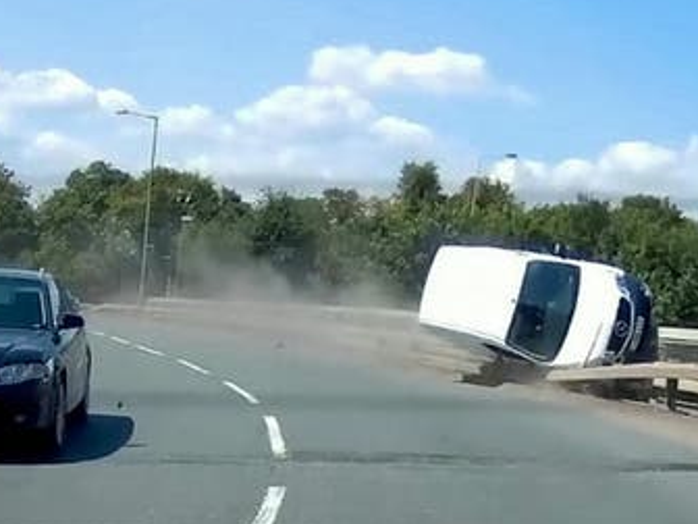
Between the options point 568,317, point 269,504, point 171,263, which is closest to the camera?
point 269,504

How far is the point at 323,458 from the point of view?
13.4 m

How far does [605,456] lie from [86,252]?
57.0ft

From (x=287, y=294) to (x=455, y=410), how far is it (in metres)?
18.8

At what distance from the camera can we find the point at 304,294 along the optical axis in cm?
3918

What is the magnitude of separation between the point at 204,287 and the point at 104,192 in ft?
50.5

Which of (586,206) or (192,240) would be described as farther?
(586,206)

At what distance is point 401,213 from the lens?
38.0 meters

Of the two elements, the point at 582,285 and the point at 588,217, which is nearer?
the point at 582,285

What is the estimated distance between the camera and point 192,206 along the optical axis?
93.8ft

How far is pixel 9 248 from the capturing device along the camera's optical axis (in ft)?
85.0

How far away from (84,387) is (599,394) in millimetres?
11206

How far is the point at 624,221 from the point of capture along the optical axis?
37.5m

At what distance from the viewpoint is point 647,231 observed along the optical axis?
36437 millimetres

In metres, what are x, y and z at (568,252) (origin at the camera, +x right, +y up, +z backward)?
(4.01, 0.18, -30.47)

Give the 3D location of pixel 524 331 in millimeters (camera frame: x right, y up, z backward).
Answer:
(3074, -1217, -29157)

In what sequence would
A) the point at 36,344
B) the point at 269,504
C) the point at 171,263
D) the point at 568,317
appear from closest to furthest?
the point at 269,504 → the point at 36,344 → the point at 568,317 → the point at 171,263

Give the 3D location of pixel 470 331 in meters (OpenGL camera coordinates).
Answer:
(2.19, -1.25, -30.10)

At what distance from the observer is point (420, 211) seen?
37.0 meters

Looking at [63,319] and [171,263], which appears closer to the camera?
[63,319]

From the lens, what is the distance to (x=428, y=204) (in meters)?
36.0

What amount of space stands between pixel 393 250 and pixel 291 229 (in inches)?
260

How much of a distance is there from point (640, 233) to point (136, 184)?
56.0ft
